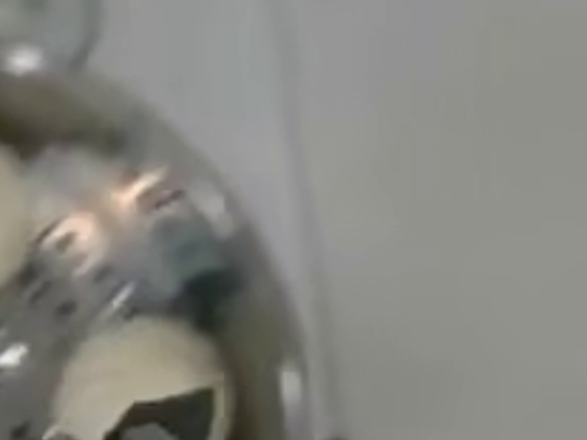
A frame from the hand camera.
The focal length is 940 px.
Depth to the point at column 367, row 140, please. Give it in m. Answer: The camera is 0.675 metres from the point at column 367, row 140.
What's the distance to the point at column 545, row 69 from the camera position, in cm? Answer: It's roughly 52.1 centimetres from the lens.
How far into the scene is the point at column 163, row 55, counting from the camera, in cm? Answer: 71.6 centimetres, roughly.
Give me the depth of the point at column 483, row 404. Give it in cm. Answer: The camera is 53.9 centimetres from the point at column 483, row 404.
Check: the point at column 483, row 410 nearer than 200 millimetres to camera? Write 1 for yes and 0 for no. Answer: 0
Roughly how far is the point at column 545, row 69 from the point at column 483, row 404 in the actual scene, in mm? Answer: About 196 millimetres.
